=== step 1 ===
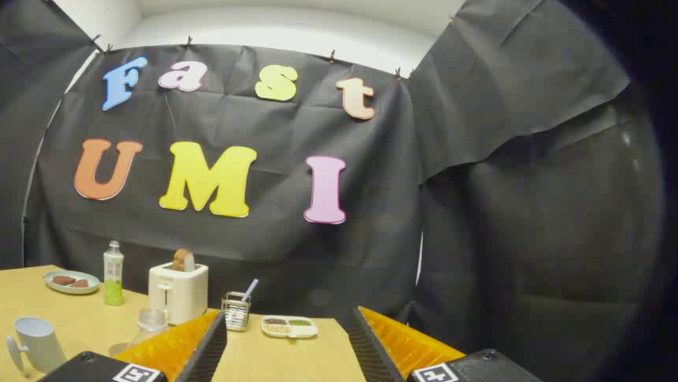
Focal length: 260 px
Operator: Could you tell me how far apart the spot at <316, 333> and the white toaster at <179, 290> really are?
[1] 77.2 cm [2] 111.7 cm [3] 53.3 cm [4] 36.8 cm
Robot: [4]
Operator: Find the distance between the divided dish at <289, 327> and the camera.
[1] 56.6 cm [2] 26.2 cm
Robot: [1]
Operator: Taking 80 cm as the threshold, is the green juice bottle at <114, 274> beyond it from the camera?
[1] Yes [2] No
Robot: [2]
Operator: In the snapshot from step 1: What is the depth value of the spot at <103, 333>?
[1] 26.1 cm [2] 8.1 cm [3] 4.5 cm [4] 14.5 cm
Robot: [1]
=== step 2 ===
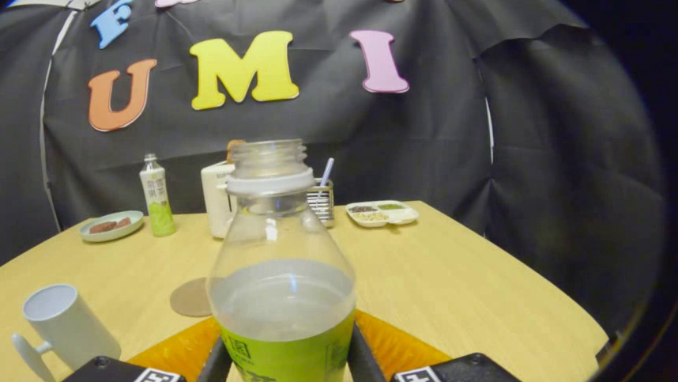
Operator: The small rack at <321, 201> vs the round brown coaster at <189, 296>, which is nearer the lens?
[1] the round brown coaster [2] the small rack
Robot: [1]
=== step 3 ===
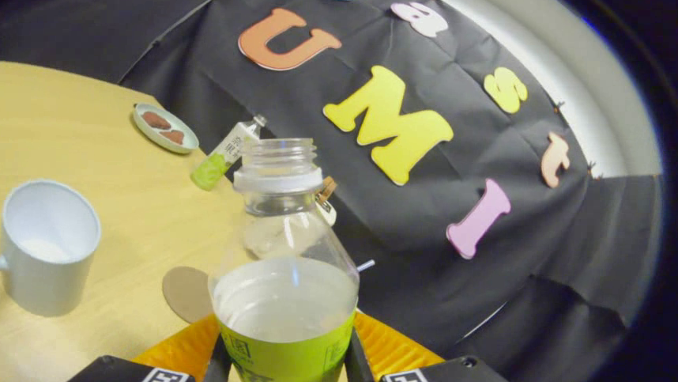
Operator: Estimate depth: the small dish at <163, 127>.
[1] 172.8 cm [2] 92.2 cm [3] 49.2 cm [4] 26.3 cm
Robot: [3]
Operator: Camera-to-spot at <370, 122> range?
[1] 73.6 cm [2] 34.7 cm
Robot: [1]
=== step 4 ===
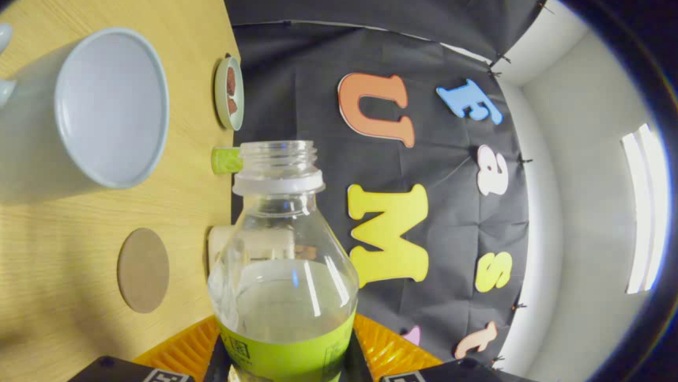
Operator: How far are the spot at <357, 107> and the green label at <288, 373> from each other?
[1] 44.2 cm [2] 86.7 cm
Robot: [2]
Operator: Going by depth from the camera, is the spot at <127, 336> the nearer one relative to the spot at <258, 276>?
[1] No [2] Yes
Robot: [1]
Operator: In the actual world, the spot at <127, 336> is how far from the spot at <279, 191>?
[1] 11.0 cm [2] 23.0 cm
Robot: [2]
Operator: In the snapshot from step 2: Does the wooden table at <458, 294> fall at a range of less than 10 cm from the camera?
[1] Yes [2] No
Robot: [2]
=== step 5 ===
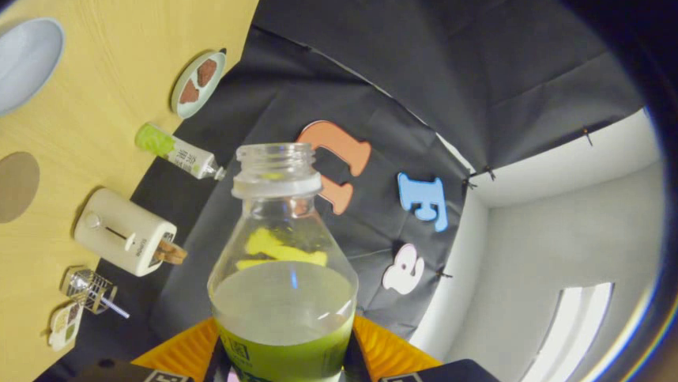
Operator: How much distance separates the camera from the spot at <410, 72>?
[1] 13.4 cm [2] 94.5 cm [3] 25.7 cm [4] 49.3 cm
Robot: [2]
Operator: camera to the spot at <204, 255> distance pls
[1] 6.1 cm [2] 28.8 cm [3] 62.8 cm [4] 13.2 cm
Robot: [3]
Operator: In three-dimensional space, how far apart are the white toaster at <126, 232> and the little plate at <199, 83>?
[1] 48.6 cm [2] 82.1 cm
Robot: [1]
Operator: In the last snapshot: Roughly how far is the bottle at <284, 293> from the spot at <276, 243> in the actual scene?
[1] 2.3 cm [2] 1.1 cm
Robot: [1]
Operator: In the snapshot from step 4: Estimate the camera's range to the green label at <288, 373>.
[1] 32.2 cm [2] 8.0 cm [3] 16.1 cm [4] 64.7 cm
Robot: [2]
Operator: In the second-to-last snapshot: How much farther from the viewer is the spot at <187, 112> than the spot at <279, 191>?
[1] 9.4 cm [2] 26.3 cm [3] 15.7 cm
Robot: [2]
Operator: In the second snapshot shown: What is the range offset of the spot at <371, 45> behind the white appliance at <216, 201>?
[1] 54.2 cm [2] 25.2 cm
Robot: [2]
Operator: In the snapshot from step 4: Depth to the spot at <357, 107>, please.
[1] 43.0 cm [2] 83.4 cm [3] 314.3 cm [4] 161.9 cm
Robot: [2]
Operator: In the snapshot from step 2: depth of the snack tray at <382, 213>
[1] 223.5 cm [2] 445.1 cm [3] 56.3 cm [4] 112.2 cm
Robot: [3]
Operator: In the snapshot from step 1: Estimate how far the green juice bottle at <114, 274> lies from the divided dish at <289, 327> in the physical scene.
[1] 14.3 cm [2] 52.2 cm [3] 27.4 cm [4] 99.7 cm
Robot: [2]
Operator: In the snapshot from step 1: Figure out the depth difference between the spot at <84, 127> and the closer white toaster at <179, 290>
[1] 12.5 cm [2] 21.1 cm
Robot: [2]
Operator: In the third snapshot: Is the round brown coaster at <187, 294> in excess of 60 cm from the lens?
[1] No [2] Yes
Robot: [1]
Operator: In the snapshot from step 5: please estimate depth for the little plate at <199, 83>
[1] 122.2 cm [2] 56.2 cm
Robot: [2]
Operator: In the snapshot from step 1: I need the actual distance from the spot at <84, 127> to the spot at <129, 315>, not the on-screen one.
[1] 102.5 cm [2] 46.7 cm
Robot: [1]
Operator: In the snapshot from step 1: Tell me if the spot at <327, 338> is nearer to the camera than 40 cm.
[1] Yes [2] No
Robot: [2]
